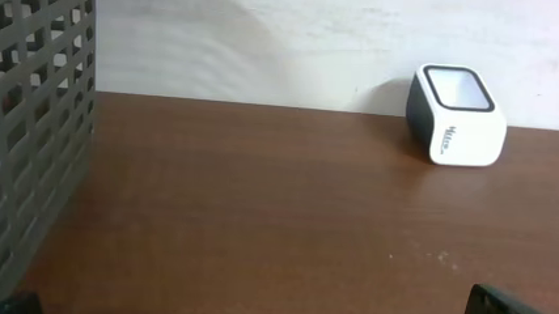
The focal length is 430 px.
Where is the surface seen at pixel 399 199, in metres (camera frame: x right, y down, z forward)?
(0.125, 0.044, 0.449)

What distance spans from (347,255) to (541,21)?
0.45m

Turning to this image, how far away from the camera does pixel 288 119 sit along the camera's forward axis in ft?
1.93

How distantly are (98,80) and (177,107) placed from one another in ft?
0.43

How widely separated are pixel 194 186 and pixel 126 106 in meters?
0.21

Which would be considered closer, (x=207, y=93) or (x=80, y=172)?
(x=80, y=172)

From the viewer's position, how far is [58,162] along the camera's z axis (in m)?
0.31

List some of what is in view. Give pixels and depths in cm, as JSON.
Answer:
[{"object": "white wall", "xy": [361, 3], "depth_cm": 56.2}]

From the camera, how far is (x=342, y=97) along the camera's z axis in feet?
2.06

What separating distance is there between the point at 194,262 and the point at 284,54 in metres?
0.35

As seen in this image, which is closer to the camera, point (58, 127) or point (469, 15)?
point (58, 127)

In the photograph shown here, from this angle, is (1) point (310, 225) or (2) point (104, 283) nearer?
(2) point (104, 283)

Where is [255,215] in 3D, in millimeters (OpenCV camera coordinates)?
(-22, 54, 396)

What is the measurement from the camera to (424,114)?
0.53 meters

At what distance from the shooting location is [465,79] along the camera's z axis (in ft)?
1.81

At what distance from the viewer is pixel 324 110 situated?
630 mm

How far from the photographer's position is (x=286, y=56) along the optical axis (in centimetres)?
59.4

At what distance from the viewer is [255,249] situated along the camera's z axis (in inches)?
14.05
